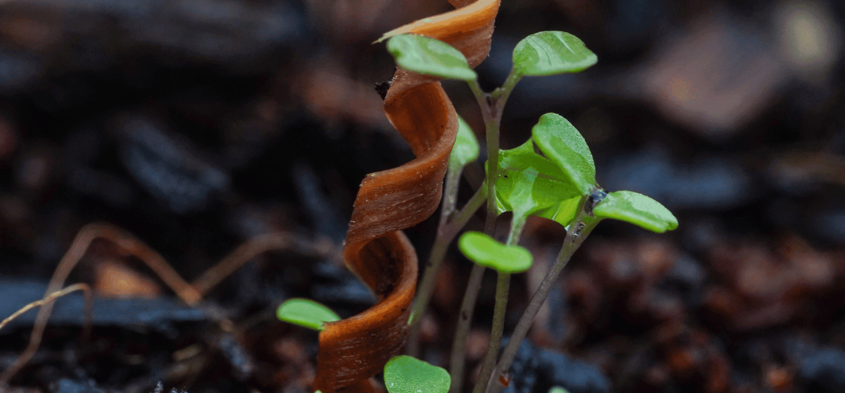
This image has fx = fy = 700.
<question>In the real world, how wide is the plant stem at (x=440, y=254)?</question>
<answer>About 0.1 cm, judging by the image.</answer>
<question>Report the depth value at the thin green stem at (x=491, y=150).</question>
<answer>Around 5.2 cm.</answer>
